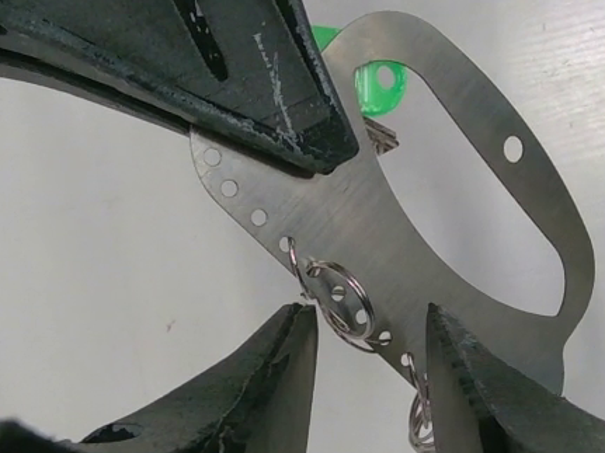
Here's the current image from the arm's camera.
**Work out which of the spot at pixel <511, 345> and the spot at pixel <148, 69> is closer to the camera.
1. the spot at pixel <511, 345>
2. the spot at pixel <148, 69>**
2

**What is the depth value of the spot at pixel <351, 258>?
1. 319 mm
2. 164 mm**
2

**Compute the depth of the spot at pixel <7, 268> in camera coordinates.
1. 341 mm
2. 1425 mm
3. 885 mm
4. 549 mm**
4

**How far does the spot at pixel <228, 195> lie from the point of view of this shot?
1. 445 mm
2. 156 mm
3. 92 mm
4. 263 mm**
2

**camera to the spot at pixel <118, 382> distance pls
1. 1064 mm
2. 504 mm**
2

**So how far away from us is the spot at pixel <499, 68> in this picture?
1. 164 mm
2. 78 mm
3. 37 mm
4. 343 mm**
4

